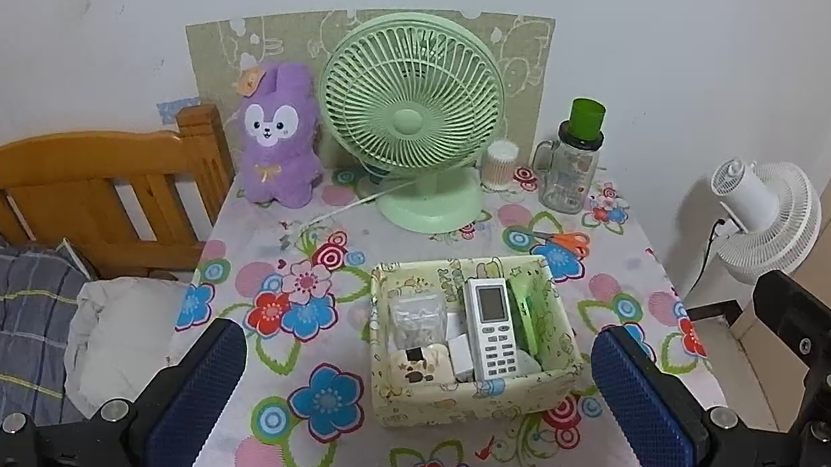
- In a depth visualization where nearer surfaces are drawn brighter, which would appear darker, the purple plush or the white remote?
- The purple plush
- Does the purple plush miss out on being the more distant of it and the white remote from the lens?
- No
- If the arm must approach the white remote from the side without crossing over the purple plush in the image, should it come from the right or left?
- Right
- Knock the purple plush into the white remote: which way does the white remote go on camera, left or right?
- Right
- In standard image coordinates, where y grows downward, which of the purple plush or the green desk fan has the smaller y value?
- The green desk fan
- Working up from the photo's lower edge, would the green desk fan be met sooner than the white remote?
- No
